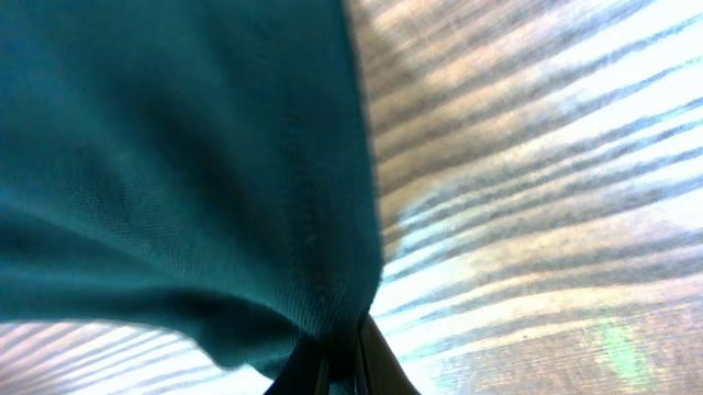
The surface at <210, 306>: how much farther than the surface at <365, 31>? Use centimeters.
6.5 cm

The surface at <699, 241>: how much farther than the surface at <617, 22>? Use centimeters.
2.4 cm

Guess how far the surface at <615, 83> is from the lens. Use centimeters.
7.8 cm

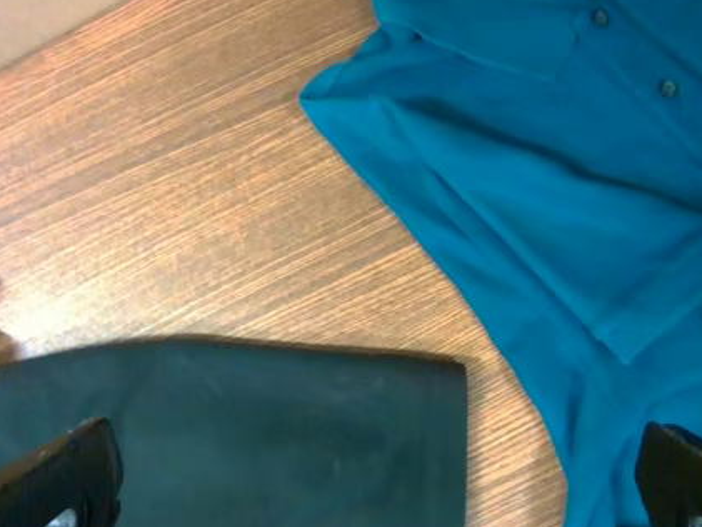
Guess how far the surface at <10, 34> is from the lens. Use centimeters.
36.1 cm

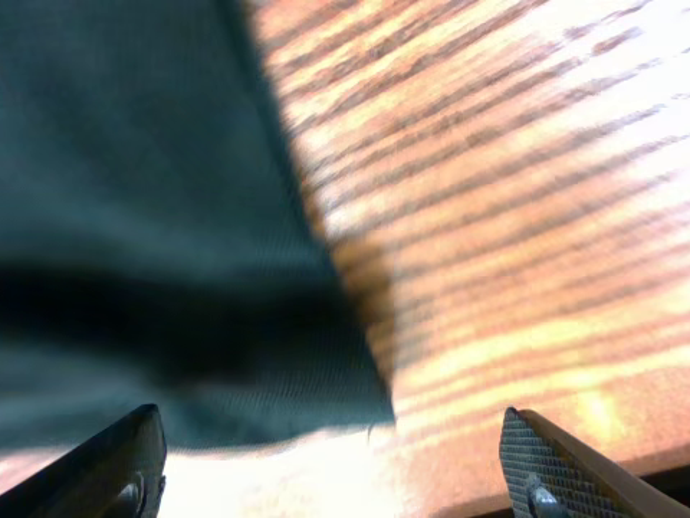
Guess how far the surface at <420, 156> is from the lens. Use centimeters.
8.4 cm

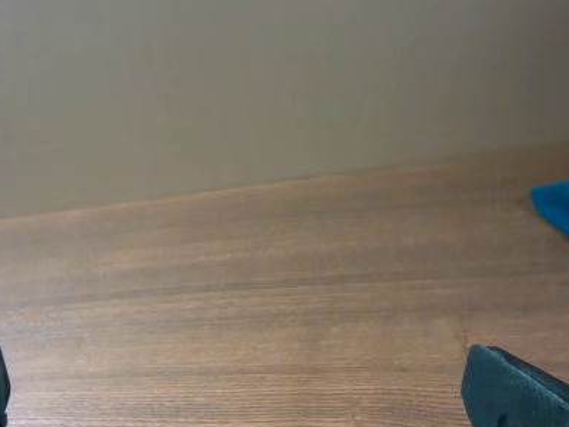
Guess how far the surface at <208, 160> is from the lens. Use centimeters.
62.5 cm

